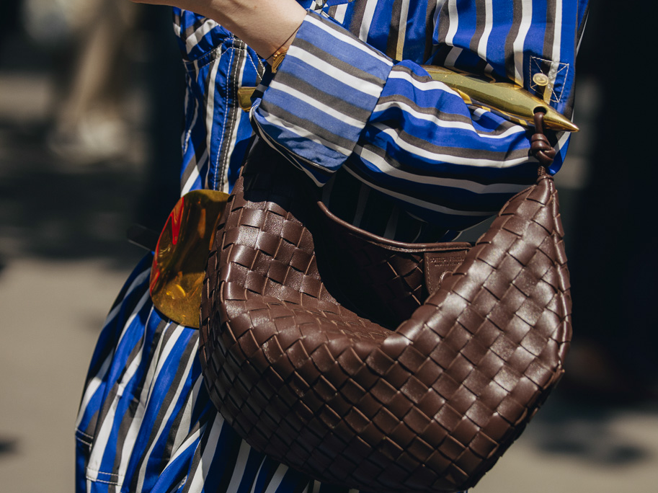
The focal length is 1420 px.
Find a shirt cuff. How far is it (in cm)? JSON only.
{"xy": [321, 94], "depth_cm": 123.0}
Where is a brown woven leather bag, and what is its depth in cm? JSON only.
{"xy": [393, 365], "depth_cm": 116.1}
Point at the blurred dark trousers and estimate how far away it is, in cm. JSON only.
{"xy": [641, 187], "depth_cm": 301.9}
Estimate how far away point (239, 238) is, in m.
1.233
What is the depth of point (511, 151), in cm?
124.9
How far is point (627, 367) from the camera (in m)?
3.192
